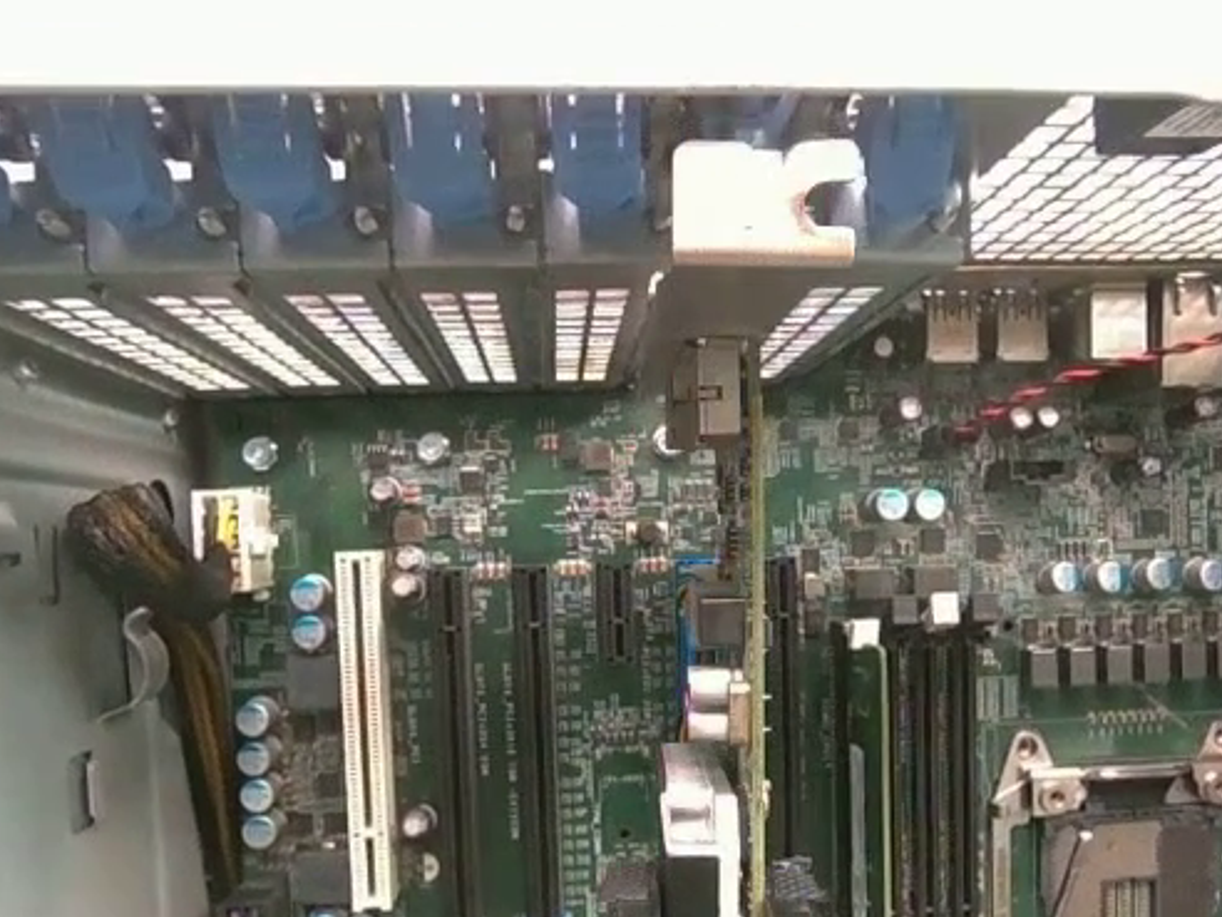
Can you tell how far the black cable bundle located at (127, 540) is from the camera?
Around 17.0 cm.
